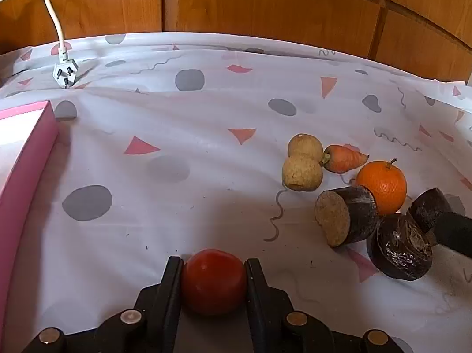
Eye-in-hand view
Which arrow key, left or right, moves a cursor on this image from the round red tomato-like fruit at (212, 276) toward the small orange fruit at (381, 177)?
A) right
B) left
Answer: A) right
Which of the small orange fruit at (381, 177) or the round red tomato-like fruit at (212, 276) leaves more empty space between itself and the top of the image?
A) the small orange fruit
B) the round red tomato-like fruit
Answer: B) the round red tomato-like fruit
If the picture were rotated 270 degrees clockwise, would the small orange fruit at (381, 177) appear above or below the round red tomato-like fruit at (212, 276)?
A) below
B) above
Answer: B) above
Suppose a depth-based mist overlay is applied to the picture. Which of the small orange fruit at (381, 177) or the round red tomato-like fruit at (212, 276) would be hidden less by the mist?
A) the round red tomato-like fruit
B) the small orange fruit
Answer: A) the round red tomato-like fruit
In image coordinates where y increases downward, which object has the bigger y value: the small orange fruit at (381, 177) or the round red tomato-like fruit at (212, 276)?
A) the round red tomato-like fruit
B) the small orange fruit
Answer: A) the round red tomato-like fruit
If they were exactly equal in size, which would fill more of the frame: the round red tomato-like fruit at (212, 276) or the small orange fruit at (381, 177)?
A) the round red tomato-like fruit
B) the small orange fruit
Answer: A) the round red tomato-like fruit
